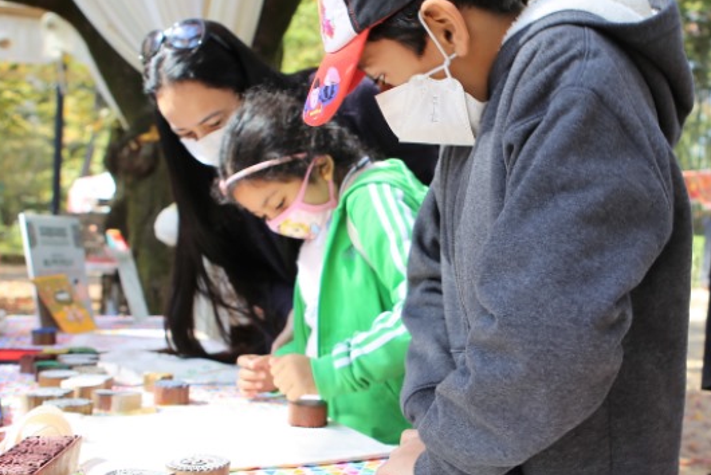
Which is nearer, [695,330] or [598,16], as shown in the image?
[598,16]

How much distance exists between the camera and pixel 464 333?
117 cm

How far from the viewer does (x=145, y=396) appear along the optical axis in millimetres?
1919

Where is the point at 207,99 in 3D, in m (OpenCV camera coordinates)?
(-0.40, -0.37, 2.33)

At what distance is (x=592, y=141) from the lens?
2.93ft

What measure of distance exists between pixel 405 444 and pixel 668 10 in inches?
25.9

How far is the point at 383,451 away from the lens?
142 centimetres

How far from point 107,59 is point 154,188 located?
0.81 m

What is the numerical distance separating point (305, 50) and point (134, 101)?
10717mm

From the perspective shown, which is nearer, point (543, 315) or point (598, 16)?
point (543, 315)

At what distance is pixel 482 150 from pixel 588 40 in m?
0.20

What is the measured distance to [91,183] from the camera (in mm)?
14595

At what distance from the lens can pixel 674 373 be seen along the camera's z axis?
104 centimetres

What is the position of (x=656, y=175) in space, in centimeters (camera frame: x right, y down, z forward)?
(33, -7, 92)

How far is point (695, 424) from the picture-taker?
6468 millimetres

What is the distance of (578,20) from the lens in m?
1.00

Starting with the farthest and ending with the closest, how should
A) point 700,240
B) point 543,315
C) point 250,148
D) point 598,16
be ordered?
point 700,240 → point 250,148 → point 598,16 → point 543,315

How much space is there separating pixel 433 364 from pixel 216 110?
52.5 inches

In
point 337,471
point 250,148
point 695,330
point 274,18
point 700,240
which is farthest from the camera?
point 700,240

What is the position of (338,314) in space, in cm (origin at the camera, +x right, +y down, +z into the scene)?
(-4, 16, 179)

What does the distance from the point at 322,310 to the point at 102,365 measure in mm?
766

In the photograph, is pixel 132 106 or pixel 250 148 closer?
pixel 250 148

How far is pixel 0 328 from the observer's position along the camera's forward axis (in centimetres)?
298
